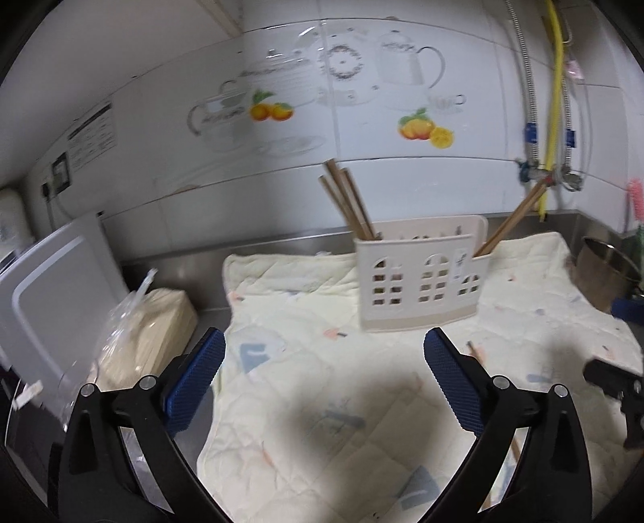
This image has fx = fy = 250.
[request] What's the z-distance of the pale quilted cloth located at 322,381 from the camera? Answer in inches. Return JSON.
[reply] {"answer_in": 11}
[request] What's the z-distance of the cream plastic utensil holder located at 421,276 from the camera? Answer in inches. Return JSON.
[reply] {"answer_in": 11}
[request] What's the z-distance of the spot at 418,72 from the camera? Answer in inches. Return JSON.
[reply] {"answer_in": 11}
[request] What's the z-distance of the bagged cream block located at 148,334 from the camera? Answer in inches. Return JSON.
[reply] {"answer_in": 12}
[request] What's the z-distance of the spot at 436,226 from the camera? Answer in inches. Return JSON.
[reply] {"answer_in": 13}
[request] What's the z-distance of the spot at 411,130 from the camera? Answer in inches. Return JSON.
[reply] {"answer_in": 13}
